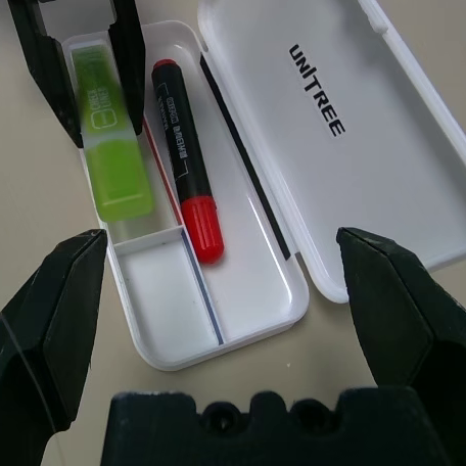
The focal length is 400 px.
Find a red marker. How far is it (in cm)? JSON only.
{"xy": [189, 171], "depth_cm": 21.2}
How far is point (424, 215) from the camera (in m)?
0.149
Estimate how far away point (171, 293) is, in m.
0.200
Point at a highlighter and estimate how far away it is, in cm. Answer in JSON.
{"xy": [111, 149], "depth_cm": 18.9}
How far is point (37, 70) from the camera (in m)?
0.183
